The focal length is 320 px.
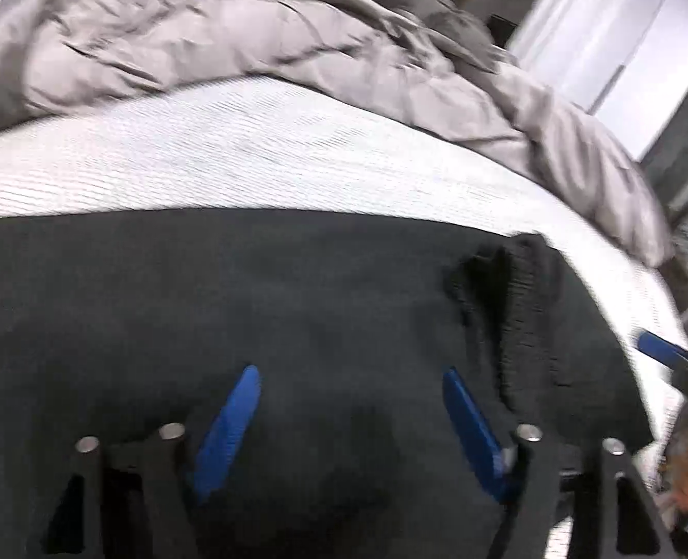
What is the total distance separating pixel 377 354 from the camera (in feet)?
0.63

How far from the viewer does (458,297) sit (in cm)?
24.1

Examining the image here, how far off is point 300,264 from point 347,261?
37mm

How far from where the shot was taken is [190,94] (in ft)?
1.21

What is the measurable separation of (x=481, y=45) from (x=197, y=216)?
0.64 meters

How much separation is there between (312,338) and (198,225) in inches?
4.63

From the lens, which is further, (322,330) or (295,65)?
(295,65)

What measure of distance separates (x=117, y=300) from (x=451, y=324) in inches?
8.86

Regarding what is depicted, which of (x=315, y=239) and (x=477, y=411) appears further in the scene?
(x=315, y=239)

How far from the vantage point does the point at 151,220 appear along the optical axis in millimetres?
203

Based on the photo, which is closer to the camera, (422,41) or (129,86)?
(129,86)

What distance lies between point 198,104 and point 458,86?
444 mm

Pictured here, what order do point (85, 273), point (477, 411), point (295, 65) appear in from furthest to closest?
point (295, 65), point (85, 273), point (477, 411)

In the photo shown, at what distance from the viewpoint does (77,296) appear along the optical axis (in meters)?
0.15

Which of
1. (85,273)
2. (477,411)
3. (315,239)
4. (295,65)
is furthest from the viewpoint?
(295,65)

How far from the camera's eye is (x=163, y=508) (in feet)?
0.16

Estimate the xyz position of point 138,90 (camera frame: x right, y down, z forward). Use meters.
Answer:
(-0.287, -0.268, 0.321)

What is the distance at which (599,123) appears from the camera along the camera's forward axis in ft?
1.49

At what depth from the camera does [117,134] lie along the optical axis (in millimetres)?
271

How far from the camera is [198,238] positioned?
0.21 metres

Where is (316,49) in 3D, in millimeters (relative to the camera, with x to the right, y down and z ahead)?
(-48, -399, 447)

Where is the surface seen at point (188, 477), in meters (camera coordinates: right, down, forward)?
(-0.040, 0.050, 0.062)

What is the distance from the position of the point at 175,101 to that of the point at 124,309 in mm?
339
